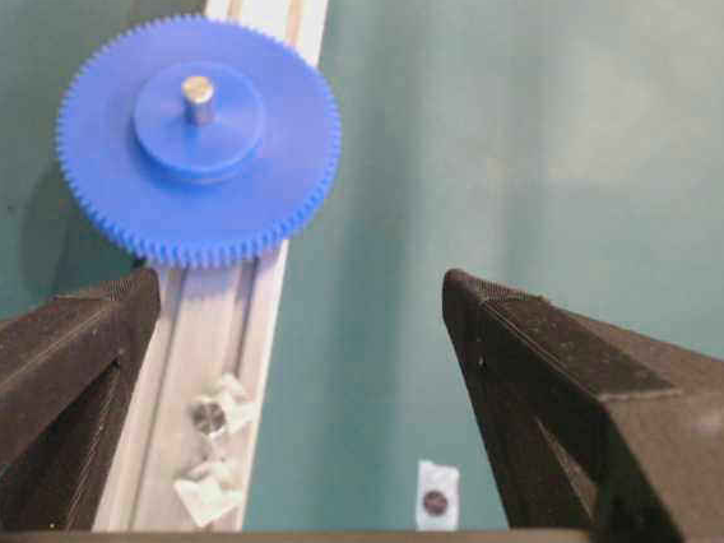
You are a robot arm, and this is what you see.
Operator: What's the z-distance of the spot at (584, 421) from the camera? Tell me briefly.
Robot: Roughly 98 mm.
Operator: What's the z-distance of the rail @ (207, 417) from the camera? Tell me briefly.
Robot: Roughly 310 mm.
Operator: What's the z-distance of the spot at (79, 362) from the camera? Tell me briefly.
Robot: Roughly 123 mm.
Operator: What's the z-distance of the spot at (672, 45) from the camera? Tell me briefly.
Robot: Roughly 484 mm.
Operator: What's the z-distance of the spot at (342, 399) from the camera? Tell me briefly.
Robot: Roughly 352 mm.
Operator: What's the z-distance of the spot at (37, 352) from the camera? Tell me briefly.
Robot: Roughly 114 mm.
